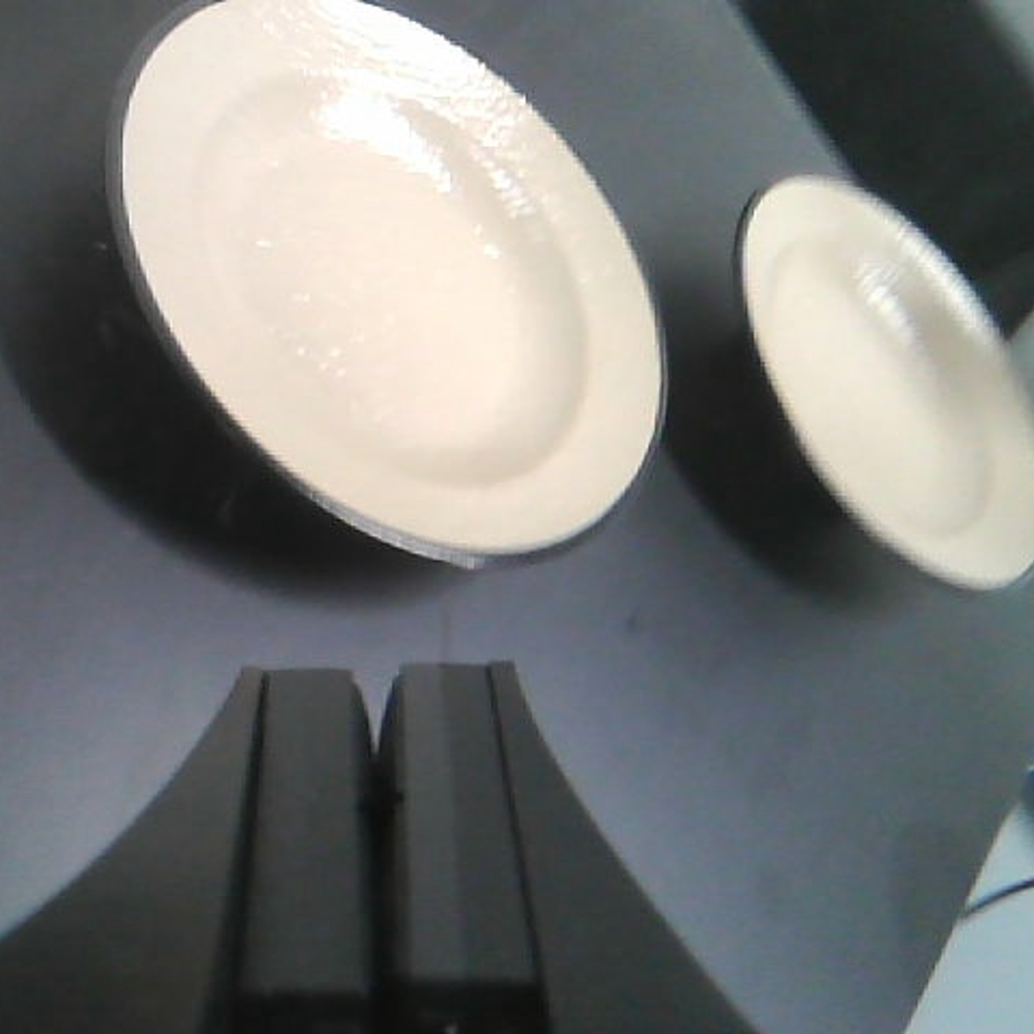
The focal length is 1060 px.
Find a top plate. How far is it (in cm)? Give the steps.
Pixel: (888, 367)
Endpoints: (797, 177), (995, 586)
Size in pixels = sqrt((995 - 797)^2 + (586 - 177)^2) = 454 px
Physical size ≈ 22.1 cm
Depth = focal length * physical size / size in pixels = 1060 * 22.1 / 454 = 51.6 cm
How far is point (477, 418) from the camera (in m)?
0.374
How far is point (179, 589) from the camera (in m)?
0.337
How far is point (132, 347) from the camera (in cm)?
36.6
